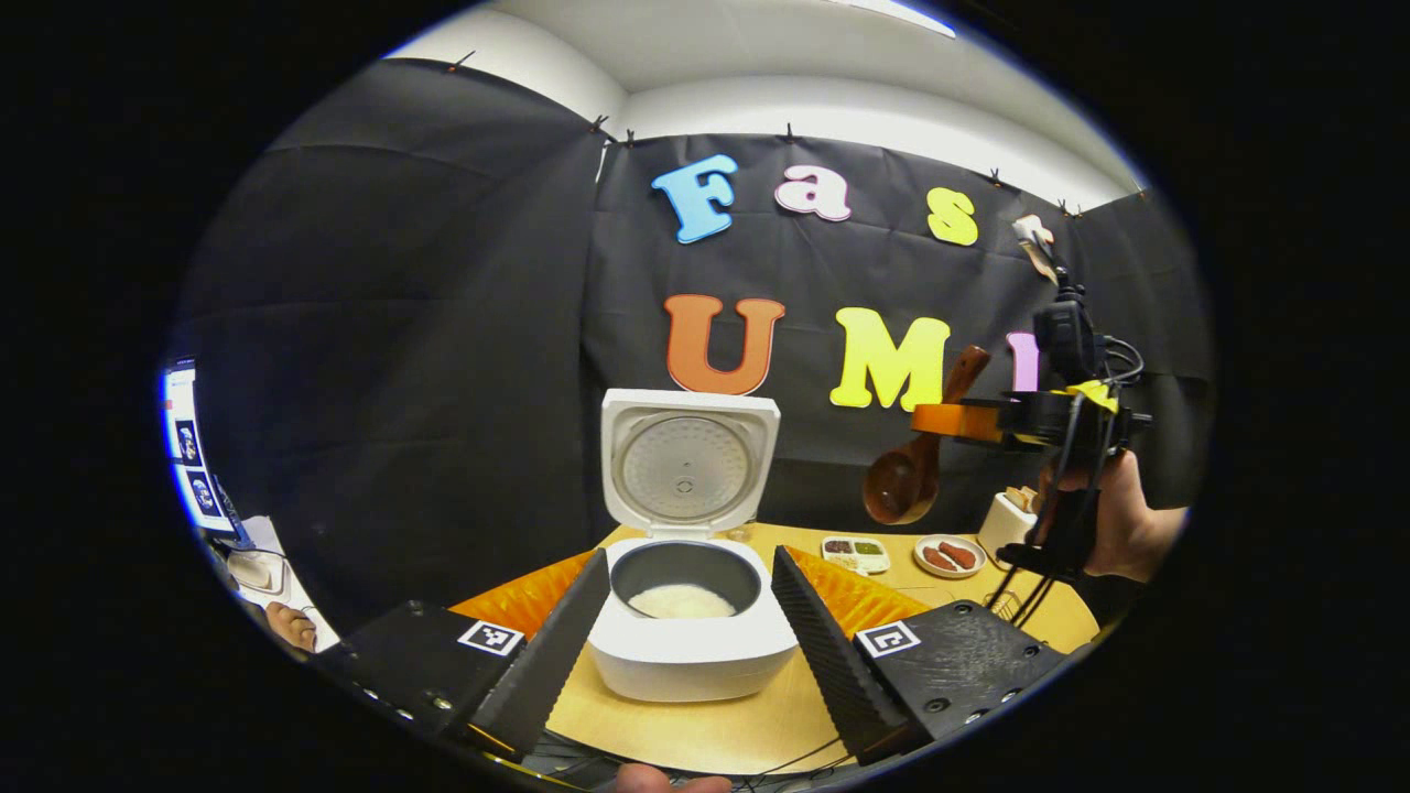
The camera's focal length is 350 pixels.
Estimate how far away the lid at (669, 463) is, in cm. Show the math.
True size ≈ 21.9 cm
Opposite edges: (601, 459), (768, 469)
Size in the image = sqrt((768 - 601)^2 + (469 - 459)^2) = 167 px
Depth = focal length * true size / size in the image = 350 * 21.9 / 167 = 45.9 cm
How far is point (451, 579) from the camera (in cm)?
58.7
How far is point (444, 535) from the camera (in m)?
0.592
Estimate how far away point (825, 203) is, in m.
0.765
